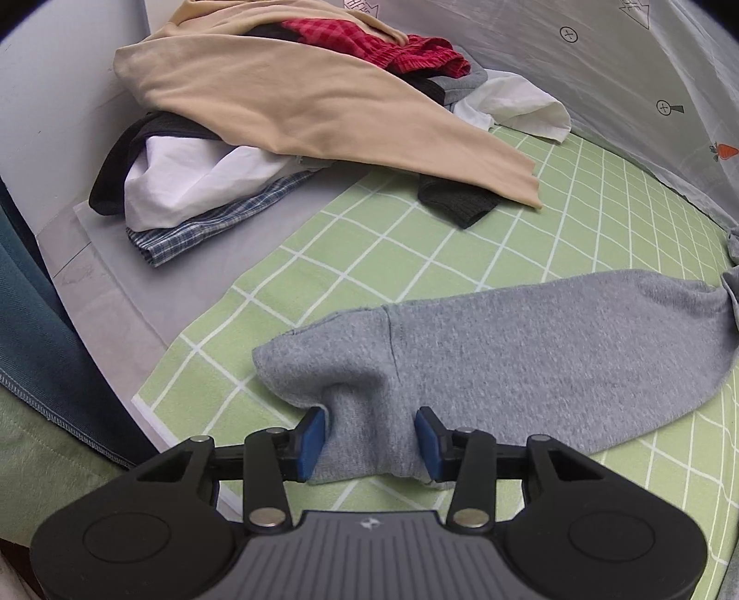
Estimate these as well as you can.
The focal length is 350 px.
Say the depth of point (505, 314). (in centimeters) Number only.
19
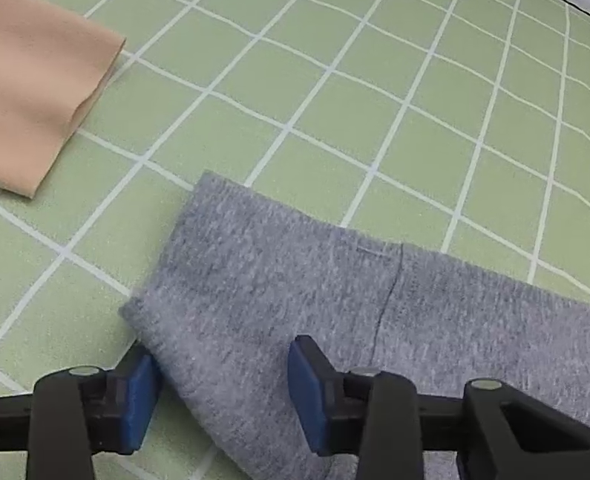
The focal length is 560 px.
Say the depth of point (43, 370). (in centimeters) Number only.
15
